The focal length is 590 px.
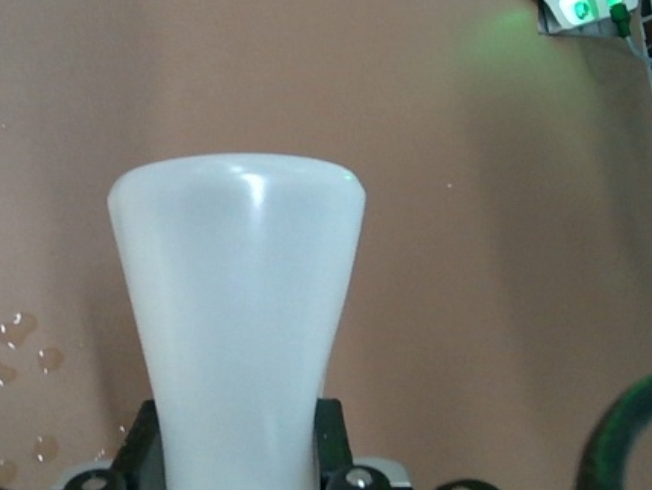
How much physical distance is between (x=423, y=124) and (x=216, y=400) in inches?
14.69

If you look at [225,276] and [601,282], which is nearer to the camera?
[225,276]

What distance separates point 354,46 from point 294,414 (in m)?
0.350

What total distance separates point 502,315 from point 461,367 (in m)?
0.065

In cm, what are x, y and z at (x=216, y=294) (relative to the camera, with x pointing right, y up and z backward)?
(-2.4, -1.1, -13.0)

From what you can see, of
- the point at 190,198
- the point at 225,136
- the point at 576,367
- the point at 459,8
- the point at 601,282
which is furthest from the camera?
the point at 601,282

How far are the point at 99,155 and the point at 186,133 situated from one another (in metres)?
0.055

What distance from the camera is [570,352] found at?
21.46 inches

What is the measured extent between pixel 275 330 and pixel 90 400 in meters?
0.207

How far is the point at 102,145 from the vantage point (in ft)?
1.026

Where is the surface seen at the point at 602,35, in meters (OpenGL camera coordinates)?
(0.299, 0.227, -0.646)

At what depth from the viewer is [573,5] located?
0.563 m

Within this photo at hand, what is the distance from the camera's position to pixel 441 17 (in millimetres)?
493

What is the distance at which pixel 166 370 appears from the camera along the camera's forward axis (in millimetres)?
136

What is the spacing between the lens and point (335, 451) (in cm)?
13.3

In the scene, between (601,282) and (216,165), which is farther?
(601,282)

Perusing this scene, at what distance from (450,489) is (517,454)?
0.411 meters

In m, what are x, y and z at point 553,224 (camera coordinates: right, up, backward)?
(0.207, 0.019, -0.553)

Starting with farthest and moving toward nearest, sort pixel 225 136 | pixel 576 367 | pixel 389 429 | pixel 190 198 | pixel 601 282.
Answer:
1. pixel 601 282
2. pixel 576 367
3. pixel 389 429
4. pixel 225 136
5. pixel 190 198

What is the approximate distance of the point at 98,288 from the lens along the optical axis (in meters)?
0.304

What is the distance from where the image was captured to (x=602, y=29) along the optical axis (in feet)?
2.104

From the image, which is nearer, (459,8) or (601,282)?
(459,8)

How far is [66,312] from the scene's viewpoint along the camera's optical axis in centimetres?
29.4
